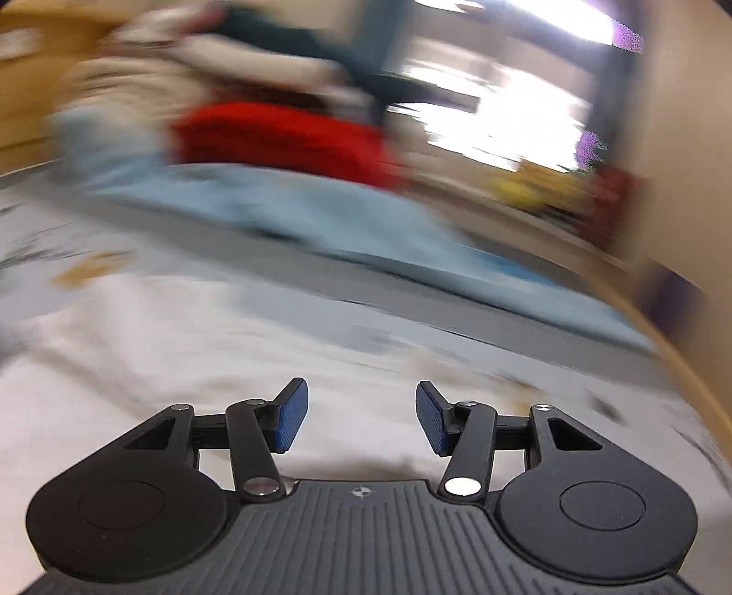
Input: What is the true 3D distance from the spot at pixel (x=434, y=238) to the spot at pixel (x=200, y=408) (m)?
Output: approximately 0.543 m
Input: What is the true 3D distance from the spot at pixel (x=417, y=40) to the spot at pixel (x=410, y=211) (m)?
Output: approximately 1.721 m
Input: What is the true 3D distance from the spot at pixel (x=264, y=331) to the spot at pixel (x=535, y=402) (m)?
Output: approximately 0.352 m
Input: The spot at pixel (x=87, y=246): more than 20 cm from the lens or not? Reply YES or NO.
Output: YES
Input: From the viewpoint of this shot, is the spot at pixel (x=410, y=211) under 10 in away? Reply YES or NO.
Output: NO
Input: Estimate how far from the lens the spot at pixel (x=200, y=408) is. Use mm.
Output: approximately 242 mm
